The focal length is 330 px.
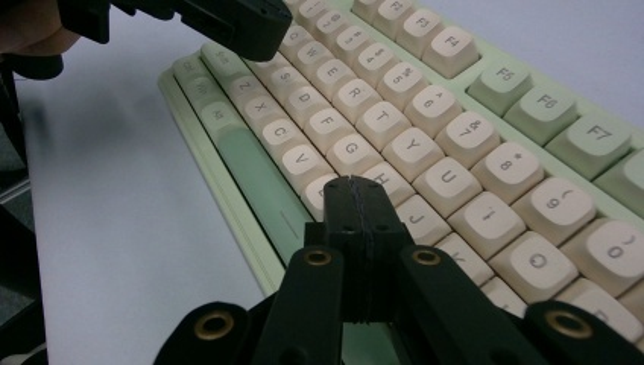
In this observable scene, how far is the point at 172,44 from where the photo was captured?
24.8 centimetres

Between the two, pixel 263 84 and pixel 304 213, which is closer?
pixel 304 213

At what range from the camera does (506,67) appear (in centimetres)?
12.9

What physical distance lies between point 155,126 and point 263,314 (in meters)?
0.18

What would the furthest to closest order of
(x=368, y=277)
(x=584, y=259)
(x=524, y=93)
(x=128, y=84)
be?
1. (x=128, y=84)
2. (x=524, y=93)
3. (x=584, y=259)
4. (x=368, y=277)

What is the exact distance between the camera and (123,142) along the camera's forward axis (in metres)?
0.20

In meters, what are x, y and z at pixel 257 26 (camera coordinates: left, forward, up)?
(0.025, 0.127, 0.060)

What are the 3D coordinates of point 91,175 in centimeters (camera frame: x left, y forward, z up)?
(13.4, 19.2, 0.4)

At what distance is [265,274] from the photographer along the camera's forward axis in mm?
121

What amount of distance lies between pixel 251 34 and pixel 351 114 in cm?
5.2

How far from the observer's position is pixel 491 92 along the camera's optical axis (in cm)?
12.9

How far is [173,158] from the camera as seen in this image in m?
0.19

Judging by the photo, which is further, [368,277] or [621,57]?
[621,57]

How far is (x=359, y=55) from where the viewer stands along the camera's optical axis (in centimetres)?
15.8

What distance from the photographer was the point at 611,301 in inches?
3.54

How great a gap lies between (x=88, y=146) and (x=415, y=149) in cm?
19.8

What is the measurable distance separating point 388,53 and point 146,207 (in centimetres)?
14.4
